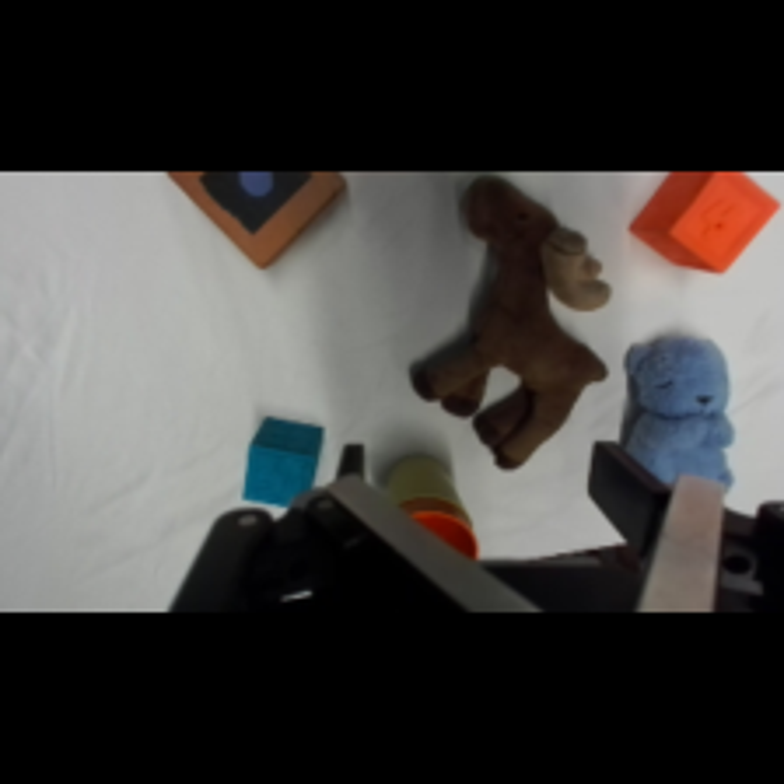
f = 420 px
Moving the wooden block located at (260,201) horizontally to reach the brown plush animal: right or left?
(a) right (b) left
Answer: (a) right
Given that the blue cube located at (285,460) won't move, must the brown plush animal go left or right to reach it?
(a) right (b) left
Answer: (b) left
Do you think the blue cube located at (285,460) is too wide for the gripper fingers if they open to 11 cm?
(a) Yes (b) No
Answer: (b) No
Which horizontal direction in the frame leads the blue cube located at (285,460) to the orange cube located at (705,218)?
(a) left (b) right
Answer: (b) right
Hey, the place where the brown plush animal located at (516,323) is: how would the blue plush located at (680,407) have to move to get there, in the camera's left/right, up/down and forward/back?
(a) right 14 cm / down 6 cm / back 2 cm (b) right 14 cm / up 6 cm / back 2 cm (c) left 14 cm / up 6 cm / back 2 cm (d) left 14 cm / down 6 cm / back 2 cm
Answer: (c) left 14 cm / up 6 cm / back 2 cm
